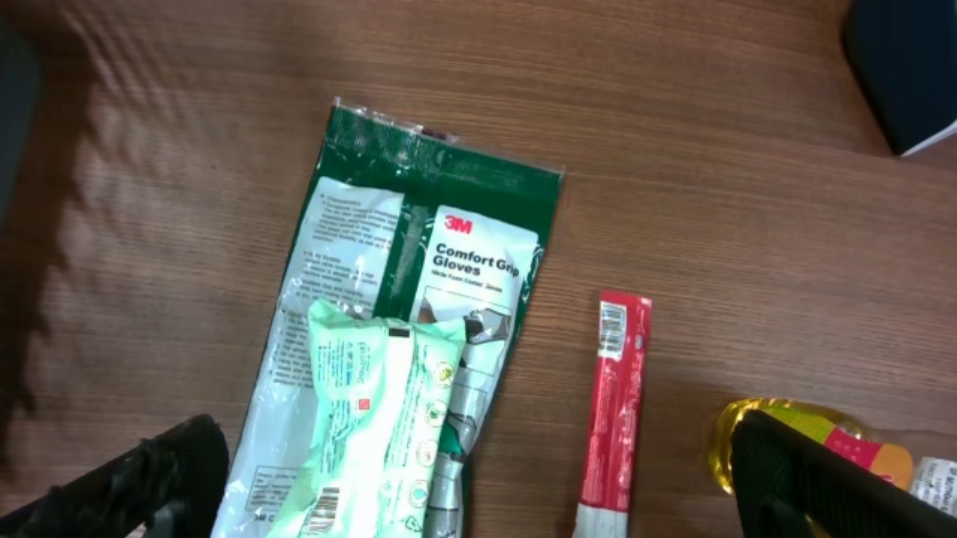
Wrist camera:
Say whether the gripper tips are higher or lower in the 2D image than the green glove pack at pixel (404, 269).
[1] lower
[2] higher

[1]

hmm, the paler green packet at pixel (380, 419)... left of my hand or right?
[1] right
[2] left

[2]

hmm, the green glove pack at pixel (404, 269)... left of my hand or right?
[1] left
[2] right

[1]

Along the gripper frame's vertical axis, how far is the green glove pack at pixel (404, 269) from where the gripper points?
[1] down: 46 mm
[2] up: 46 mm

[1]

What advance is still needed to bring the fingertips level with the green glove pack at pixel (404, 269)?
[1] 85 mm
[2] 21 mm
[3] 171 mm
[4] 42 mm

[3]

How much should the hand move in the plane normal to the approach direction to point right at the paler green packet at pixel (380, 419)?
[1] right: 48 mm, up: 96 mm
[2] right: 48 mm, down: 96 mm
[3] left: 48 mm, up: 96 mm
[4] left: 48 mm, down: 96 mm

[4]

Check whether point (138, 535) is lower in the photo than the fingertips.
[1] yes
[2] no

[1]

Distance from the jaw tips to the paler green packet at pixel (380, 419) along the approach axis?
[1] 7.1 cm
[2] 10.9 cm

[2]

